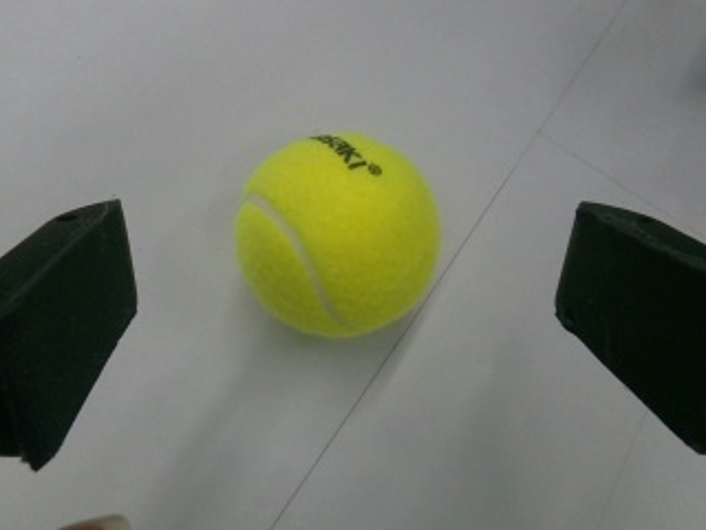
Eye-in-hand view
**Between the point at (698, 25) and the point at (312, 78), which is nearer the lens?**
Of the point at (312, 78) and the point at (698, 25), nearest the camera position is the point at (312, 78).

**Between the point at (448, 193) and the point at (442, 356), which is nearer the lens?**
Of the point at (442, 356) and the point at (448, 193), nearest the camera position is the point at (442, 356).

**Between the point at (565, 85) and the point at (451, 299), which is nearer the lens?**
Of the point at (451, 299) and the point at (565, 85), nearest the camera position is the point at (451, 299).

**How far is the point at (197, 407) from me, looking through this camera? Round it.**
The distance from the camera to the point at (197, 407) is 16 cm.

**How long would a straight line from the point at (197, 407) to the point at (565, 85) be? Round it.**
The point at (197, 407) and the point at (565, 85) are 23 cm apart.

**What's the straight distance from the point at (451, 299) over to the point at (448, 193)? Round it.**
The real-world distance between the point at (451, 299) and the point at (448, 193) is approximately 5 cm.

